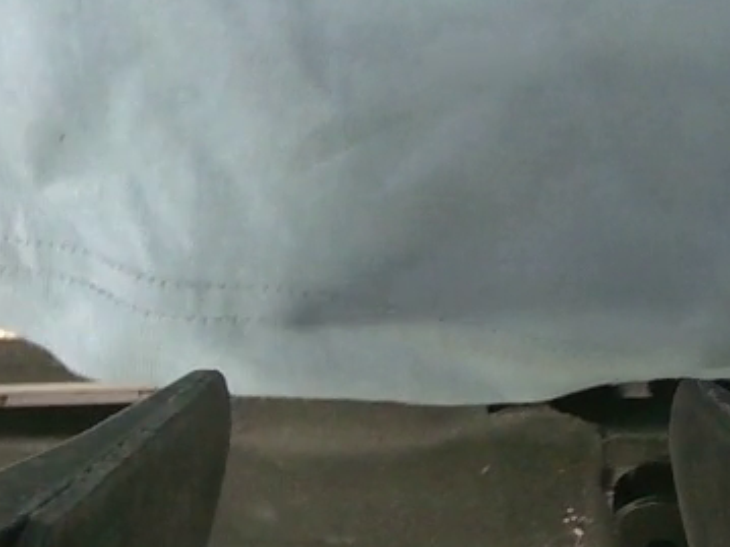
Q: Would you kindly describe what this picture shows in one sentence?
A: A pale bluish-grey sheet of material with two rows of stitch-like marks fills most of the view, above a dull brownish surface and between two gripper fingers at the lower edge.
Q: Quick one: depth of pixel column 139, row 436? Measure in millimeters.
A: 111
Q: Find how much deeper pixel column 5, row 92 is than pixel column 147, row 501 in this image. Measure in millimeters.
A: 43
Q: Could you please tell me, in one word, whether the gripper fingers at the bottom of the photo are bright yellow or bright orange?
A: Dark
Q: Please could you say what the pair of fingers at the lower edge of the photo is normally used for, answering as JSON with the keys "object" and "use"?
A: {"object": "gripper fingers", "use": "grasping and holding objects"}
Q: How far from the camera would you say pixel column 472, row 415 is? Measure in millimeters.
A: 171
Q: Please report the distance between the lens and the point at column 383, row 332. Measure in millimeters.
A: 160
